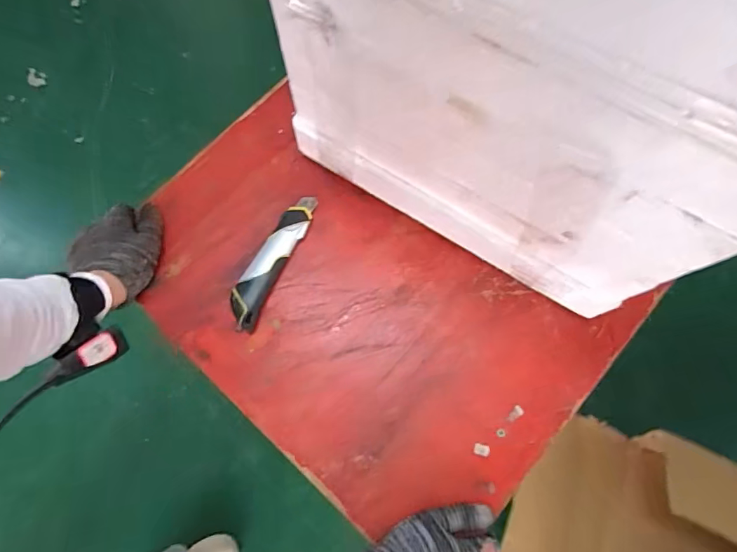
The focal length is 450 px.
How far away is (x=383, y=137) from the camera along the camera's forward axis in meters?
0.418

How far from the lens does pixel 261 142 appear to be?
0.555 metres

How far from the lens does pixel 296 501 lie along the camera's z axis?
1.100 metres

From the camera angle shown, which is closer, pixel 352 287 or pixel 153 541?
pixel 352 287

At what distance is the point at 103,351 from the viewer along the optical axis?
0.431 meters

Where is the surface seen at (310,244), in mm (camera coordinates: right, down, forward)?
(-66, -36, 515)

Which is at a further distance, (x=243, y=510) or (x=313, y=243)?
(x=243, y=510)

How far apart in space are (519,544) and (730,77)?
2.763ft

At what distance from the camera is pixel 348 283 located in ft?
1.654

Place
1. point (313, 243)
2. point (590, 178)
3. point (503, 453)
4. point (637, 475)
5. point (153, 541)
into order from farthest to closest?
1. point (153, 541)
2. point (637, 475)
3. point (313, 243)
4. point (503, 453)
5. point (590, 178)

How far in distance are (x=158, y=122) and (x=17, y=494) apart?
4.295 feet

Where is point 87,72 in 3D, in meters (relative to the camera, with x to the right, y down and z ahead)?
(-0.987, -0.715, 1.588)

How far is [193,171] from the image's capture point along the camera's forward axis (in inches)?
21.35

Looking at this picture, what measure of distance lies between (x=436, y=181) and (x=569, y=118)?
0.534ft

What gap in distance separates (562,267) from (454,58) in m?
0.224

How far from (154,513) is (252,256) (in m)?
0.890

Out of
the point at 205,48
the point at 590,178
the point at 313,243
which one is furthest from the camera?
the point at 205,48

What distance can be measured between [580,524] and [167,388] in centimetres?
95.5

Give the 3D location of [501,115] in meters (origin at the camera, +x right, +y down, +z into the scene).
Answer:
(0.091, -0.110, 0.310)

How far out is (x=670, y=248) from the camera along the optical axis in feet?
1.053

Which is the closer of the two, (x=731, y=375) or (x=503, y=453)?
(x=503, y=453)

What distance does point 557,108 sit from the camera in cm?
27.7

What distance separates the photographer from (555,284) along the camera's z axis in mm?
447
